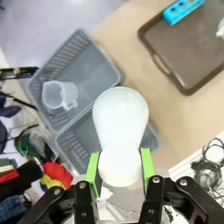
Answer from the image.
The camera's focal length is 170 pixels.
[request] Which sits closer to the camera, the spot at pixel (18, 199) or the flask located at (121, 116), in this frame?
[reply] the flask located at (121, 116)
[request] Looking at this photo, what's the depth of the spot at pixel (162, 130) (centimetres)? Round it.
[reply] 59 cm
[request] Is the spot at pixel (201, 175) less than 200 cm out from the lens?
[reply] yes
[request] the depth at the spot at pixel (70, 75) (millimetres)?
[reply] 655 mm
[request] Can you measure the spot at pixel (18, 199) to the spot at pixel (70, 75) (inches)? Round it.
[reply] 43 in
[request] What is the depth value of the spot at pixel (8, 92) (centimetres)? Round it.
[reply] 184 cm
